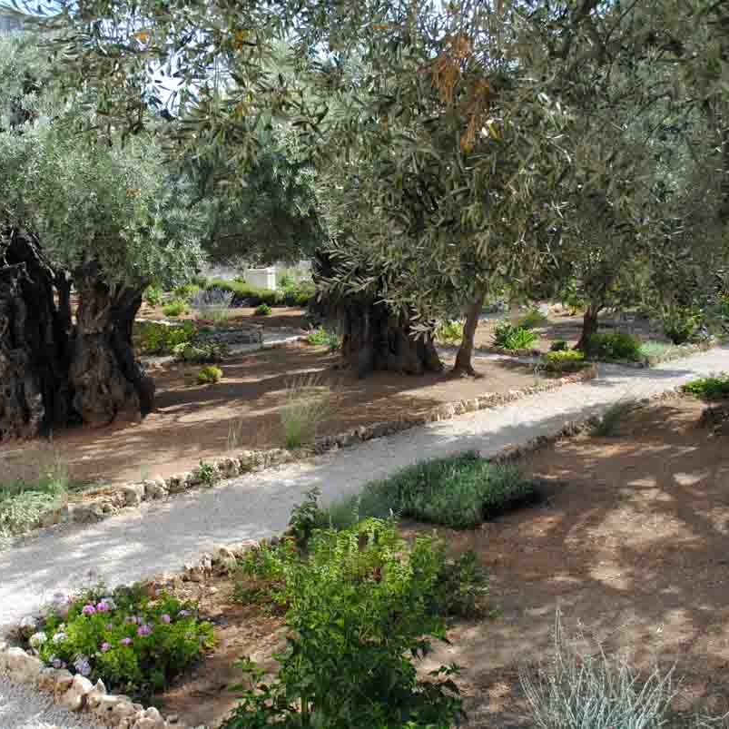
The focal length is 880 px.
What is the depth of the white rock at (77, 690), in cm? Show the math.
Edges: (84, 677), (66, 707)
Real size ≈ 18.7 cm
Apparent size = √((84 - 66)² + (707 - 677)²) = 35 px
Distance = focal length · real size / apparent size = 880 · 18.7 / 35 = 470.2 cm
